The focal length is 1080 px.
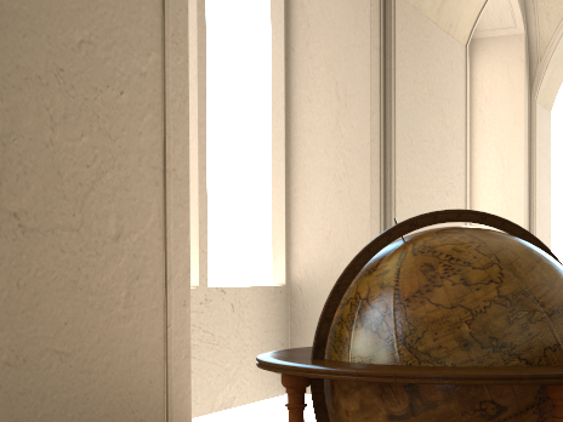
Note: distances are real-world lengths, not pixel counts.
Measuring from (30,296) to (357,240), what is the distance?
5.79 m

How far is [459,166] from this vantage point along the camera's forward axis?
13863mm

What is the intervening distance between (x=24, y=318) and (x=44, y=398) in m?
0.46

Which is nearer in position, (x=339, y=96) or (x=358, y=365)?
(x=358, y=365)

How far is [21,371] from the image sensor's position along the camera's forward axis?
5.47 meters

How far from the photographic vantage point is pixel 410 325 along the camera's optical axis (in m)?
3.04

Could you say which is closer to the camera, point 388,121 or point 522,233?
point 522,233

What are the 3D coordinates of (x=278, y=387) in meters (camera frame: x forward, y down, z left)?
(10.93, 1.81, 0.03)

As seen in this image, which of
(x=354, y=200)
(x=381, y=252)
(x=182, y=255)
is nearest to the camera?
(x=381, y=252)

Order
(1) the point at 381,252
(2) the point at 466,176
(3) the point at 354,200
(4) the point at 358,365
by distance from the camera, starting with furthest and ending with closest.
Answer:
(2) the point at 466,176, (3) the point at 354,200, (1) the point at 381,252, (4) the point at 358,365

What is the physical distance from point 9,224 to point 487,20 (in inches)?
557

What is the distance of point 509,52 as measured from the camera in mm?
18434

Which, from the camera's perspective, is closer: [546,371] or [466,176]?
[546,371]

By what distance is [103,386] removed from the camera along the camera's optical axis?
6.17 meters

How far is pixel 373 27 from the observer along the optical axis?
36.5 ft

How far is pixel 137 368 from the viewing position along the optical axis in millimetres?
6526

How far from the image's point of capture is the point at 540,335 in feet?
9.88

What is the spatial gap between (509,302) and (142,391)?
393 centimetres

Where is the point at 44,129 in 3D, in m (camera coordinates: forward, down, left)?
(5.75, -0.43, 1.26)

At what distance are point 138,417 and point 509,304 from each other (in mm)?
3933

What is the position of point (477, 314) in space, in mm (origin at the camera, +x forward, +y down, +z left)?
(3003, 290, -545)

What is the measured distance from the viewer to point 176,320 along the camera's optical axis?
718 centimetres

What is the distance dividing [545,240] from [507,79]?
10.0 feet
